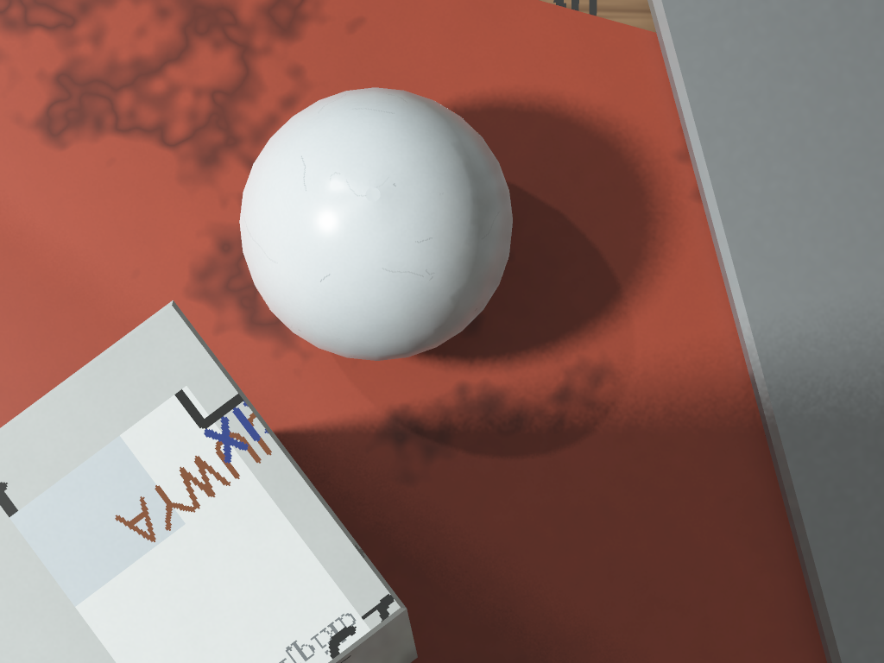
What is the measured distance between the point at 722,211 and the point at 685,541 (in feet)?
0.275

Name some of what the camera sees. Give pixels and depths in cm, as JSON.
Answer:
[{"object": "ball", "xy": [376, 224], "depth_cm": 62.1}]

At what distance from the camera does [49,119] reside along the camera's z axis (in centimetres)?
69.3

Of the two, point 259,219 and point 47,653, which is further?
point 259,219

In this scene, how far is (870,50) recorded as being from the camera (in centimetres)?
68.3

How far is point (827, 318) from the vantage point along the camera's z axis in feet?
2.204

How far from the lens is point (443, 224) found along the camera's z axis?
62.5cm

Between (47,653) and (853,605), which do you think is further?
(853,605)

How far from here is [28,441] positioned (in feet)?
1.592

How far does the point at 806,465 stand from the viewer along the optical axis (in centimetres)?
66.6

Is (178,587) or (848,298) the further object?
(848,298)

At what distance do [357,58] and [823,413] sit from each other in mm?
151

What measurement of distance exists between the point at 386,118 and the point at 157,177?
0.085 metres

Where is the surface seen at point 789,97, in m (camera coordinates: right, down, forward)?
(0.089, -0.060, 0.681)

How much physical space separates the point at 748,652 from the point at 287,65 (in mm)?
192

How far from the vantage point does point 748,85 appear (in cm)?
68.2

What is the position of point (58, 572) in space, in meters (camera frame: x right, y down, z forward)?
(-0.069, 0.043, 0.481)

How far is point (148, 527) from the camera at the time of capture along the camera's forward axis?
48.2cm
